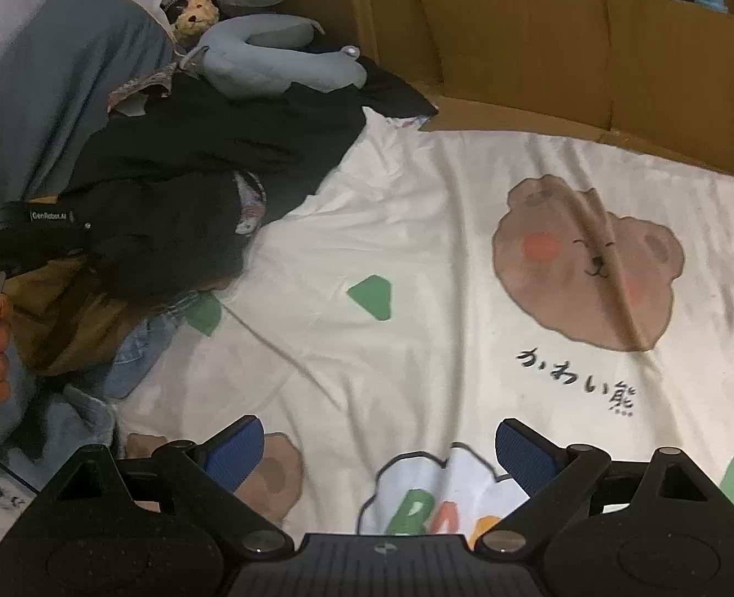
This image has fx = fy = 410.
(1) What is the range offset of the point at column 425, row 71 behind the cream bedsheet at column 447, row 283, in millimeters? Return JSON.
Solution: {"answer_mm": 278}
(2) What is the range offset of the point at column 556, row 31 behind the point at column 475, row 501, in millimeters? Return JSON.
Solution: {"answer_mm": 186}
(3) What is the range offset of the point at column 492, row 472 behind the point at column 242, row 461, in millimeters? Return JSON.
Solution: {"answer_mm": 146}
(4) camera to the point at column 302, row 515 distance pls
(in millimeters) Return JSON.
Solution: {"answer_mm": 282}
